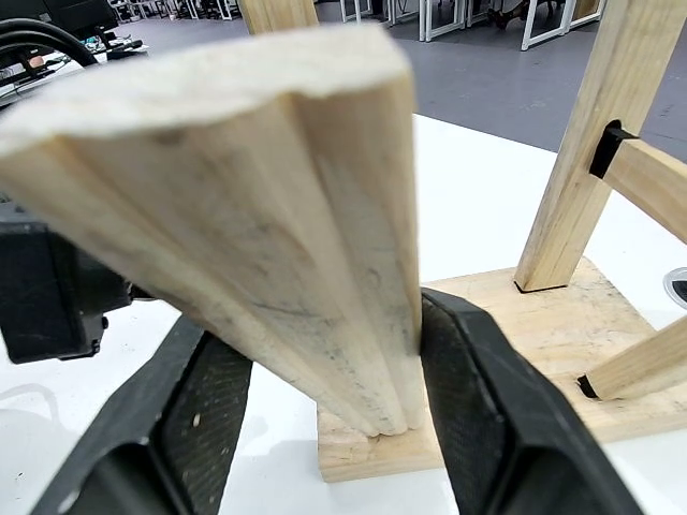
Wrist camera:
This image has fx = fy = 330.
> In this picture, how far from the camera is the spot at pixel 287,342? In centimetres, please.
Close to 6.8 cm.
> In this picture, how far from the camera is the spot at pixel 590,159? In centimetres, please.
Close to 17.5 cm.
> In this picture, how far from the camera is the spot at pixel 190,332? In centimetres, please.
Close to 6.7 cm.
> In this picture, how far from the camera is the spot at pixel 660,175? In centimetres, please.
Close to 14.1 cm.
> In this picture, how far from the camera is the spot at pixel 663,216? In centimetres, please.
Close to 14.1 cm.
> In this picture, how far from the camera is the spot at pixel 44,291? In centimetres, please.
Close to 9.3 cm.
